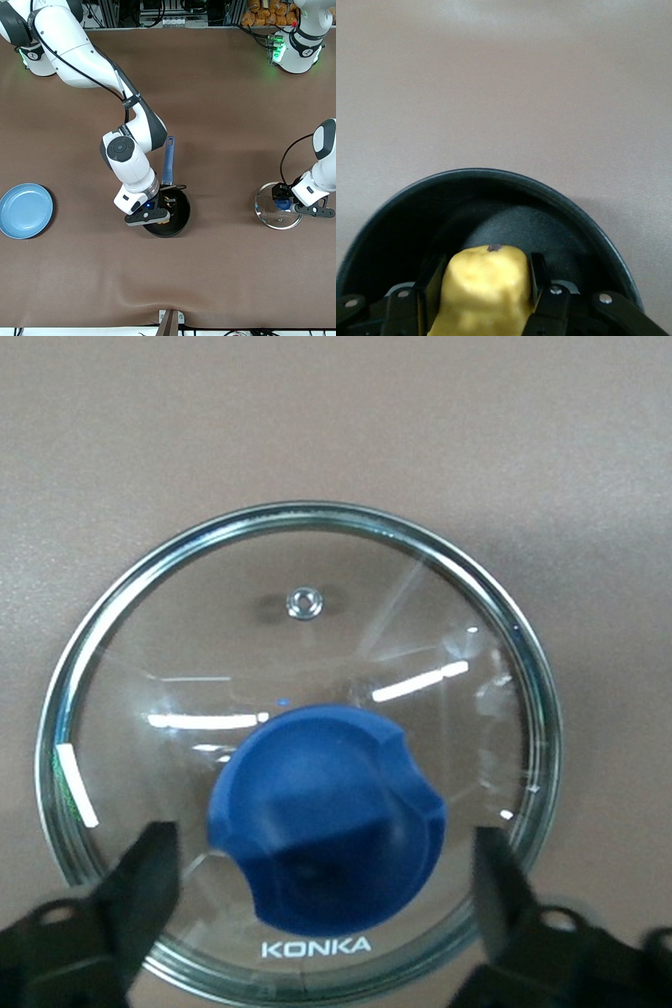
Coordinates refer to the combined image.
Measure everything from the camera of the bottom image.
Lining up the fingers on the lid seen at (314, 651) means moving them 0.2 in to the left and 2.2 in up.
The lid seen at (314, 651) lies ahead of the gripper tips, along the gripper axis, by 1.8 in.
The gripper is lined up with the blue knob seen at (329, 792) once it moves 0.1 in to the right and 0.9 in up.
